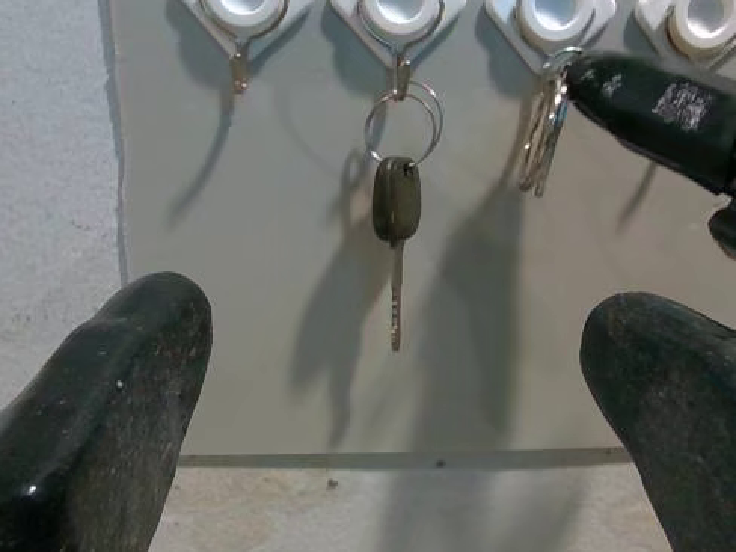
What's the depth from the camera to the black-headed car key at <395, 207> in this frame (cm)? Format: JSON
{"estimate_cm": 23.7}

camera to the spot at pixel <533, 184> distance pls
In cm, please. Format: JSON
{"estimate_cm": 26.5}

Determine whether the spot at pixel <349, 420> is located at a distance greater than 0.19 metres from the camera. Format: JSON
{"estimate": true}

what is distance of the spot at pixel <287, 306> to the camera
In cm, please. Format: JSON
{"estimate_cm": 27.0}

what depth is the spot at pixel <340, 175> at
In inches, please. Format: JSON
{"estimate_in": 10.1}

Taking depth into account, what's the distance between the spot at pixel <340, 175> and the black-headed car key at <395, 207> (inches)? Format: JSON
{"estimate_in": 1.3}

